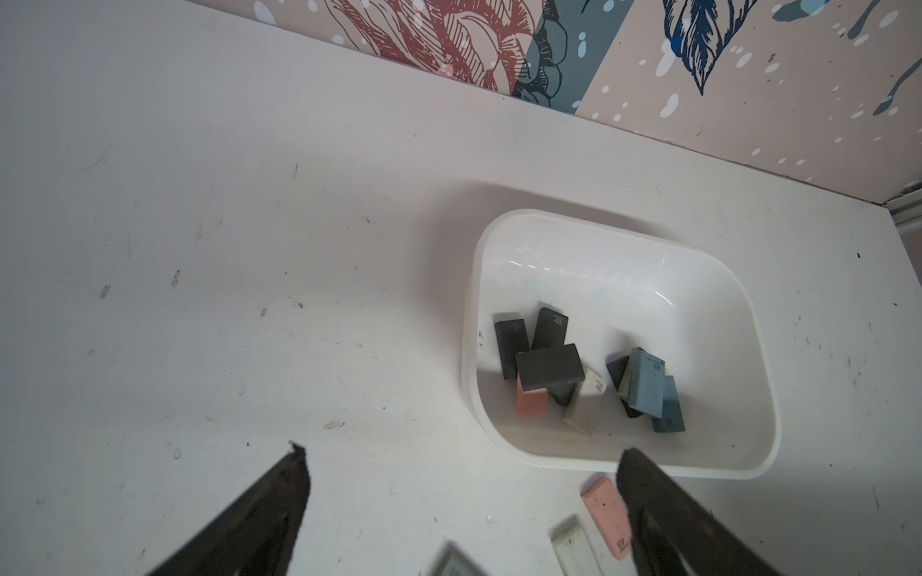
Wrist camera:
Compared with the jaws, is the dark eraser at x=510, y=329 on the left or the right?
right
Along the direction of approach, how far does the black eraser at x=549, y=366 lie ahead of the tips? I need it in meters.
roughly 0.119 m
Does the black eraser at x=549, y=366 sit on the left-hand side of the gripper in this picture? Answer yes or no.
no
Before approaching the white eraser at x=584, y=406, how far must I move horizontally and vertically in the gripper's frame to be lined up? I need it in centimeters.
right by 10.0 cm, then down by 11.2 cm
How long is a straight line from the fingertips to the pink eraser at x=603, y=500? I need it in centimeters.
roughly 21.4 cm
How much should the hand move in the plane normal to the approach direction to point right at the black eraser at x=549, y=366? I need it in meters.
right by 0.065 m, then down by 0.068 m
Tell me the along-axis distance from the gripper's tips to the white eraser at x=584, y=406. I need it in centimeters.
roughly 12.6 cm
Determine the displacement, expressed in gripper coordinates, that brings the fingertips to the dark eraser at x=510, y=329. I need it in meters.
right by 0.043 m, then down by 0.065 m, then forward by 0.159 m
